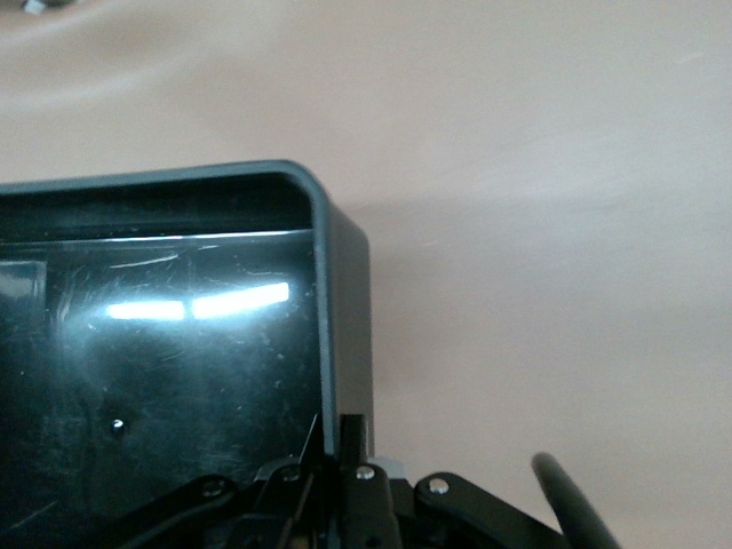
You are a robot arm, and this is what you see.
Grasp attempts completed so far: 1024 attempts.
Which is the far one, the surface at [424, 249] or the box wall at [326, 301]? Reply in plain English.
Answer: Seen from the camera, of the surface at [424, 249] and the box wall at [326, 301] the further one is the surface at [424, 249].
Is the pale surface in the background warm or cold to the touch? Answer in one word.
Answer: Unknown
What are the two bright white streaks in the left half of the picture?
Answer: Reflections of lights
the depth at the surface at [388, 138]? In millimeters, please. Reply in plain English.
Answer: The distance between the camera and the surface at [388, 138] comes out to 360 millimetres.
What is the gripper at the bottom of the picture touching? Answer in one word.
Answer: Box
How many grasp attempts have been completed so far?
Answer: 1024 grasp attempts have been completed so far.
